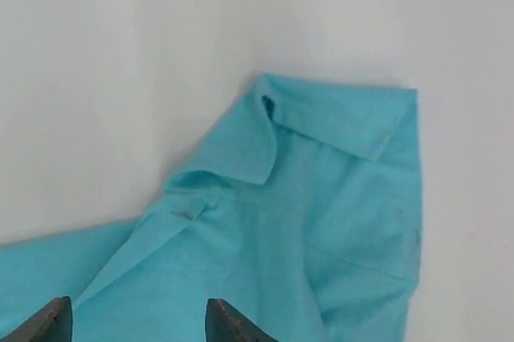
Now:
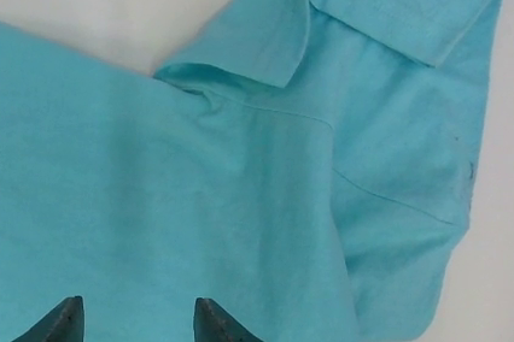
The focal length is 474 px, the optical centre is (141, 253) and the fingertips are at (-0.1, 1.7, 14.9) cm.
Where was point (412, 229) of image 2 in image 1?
[373, 286]
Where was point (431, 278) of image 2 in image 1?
[394, 325]
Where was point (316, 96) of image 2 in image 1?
[286, 190]
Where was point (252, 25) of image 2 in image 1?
[233, 141]
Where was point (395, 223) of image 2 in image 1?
[359, 282]
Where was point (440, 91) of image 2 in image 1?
[383, 177]
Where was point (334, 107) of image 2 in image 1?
[302, 196]
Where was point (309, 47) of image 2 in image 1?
[278, 153]
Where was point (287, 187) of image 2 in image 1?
[272, 260]
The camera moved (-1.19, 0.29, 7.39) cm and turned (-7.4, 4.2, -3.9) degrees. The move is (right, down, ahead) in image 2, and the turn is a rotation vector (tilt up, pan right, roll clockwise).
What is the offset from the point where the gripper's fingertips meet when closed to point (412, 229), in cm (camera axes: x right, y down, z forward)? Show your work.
Match in image 1: (373, 286)
Lens distortion: small
Without the rotation = (373, 286) rotated by (7.4, -4.2, 3.9) degrees = (330, 239)
Shift in x = 330 - 412 = -82 px
Pixels from centre = 330 - 141 = 189 px
Depth = (focal length × move right - pixels from centre × move ahead) / shift = (474 × (-1.19) - 189 × 7.39) / (-82) = (-564.06 - 1396.71) / (-82) = -1960.77 / (-82) = 23.9 cm
Right of the camera = (x - centre x) × depth / focal length = (412 - 141) × 23.9 / 474 = 13.7 cm
Down from the camera = (y - centre y) × depth / focal length = (229 - 253) × 23.9 / 474 = -1.2 cm
Offset = (right, down, depth) - fingertips = (13.7, -1.2, 23.9) - (-0.1, 1.7, 14.9) = (13.8, -2.9, 9.0) cm
Between the fingers? no
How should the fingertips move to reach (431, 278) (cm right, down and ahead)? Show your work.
Match in image 1: (394, 325)
Lens distortion: small
Without the rotation = (394, 325) rotated by (7.4, -4.2, 3.9) degrees = (345, 277)
Shift in x = 345 - 431 = -86 px
Pixels from centre = 345 - 141 = 204 px
Depth = (focal length × move right - pixels from centre × move ahead) / shift = (474 × (-1.19) - 204 × 7.39) / (-86) = (-564.06 - 1507.56) / (-86) = -2071.62 / (-86) = 24.1 cm
Right of the camera ≈ 14.9 cm
Down from the camera ≈ 1.3 cm
Offset = (right, down, depth) - fingertips = (14.9, 1.3, 24.1) - (-0.1, 1.7, 14.9) = (15.0, -0.4, 9.2) cm
Between the fingers? no
